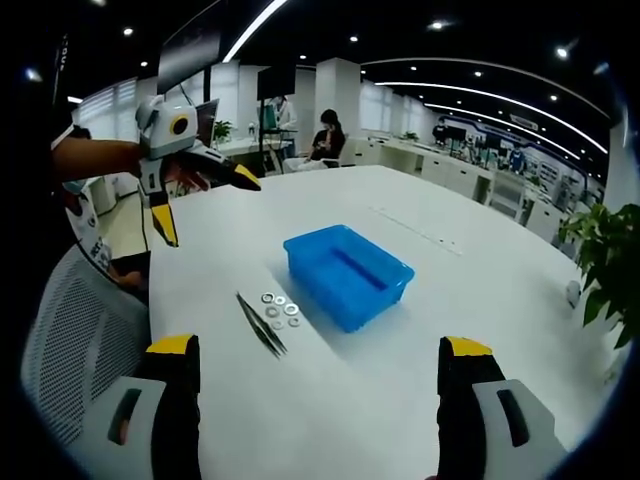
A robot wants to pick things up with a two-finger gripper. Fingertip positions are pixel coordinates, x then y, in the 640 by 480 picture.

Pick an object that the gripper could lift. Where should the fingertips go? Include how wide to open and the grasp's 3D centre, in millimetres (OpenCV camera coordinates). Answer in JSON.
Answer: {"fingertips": [[366, 294], [380, 335]], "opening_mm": 68, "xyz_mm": [63, 86, 247]}

